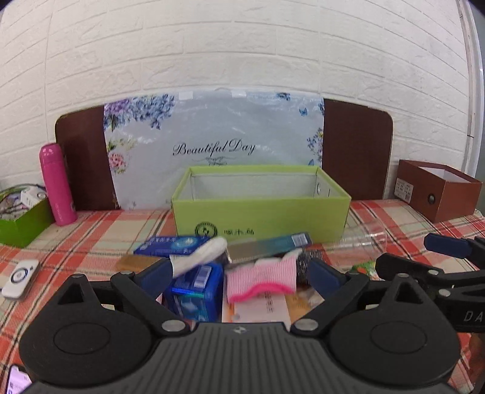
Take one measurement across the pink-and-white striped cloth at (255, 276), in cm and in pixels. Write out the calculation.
Real size ≈ 7.2 cm
Opposite edges: (227, 282), (296, 270)
Size in the image = sqrt((296 - 227)^2 + (282 - 270)^2) = 70 px
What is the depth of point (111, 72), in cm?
37.9
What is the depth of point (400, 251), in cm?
33.0
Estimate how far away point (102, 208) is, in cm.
48.9
